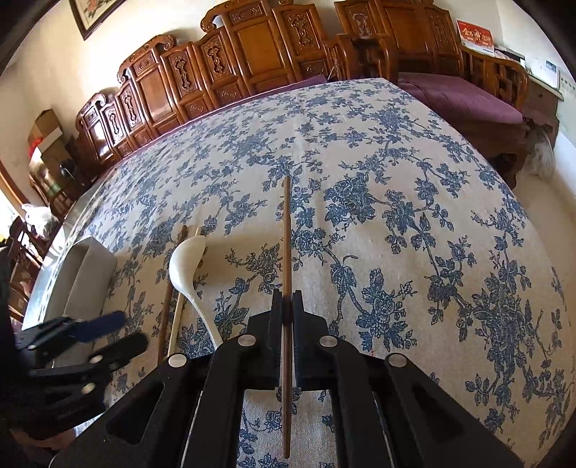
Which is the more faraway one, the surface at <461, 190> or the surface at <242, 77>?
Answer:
The surface at <242, 77>.
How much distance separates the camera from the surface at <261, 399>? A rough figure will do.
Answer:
118 millimetres.
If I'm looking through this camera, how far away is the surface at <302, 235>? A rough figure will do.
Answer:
188 millimetres.
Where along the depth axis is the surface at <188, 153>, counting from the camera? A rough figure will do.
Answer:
400 millimetres.
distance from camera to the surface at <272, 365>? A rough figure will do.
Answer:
69 millimetres.
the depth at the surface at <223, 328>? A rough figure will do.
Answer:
157 millimetres.
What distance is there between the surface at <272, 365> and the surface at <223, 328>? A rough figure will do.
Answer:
100 millimetres.
